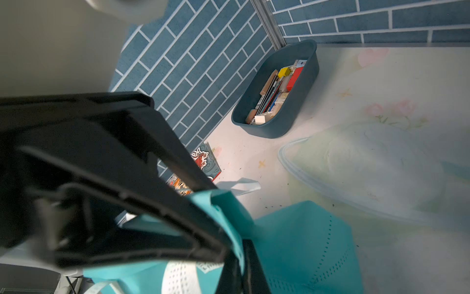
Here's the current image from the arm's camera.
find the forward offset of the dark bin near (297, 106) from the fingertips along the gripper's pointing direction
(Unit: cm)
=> It's 32.7 cm.
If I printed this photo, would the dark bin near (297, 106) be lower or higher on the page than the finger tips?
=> The dark bin near (297, 106) is higher in the photo.
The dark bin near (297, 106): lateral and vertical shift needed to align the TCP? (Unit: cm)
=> 13.7 cm to the right and 0.4 cm up, roughly.
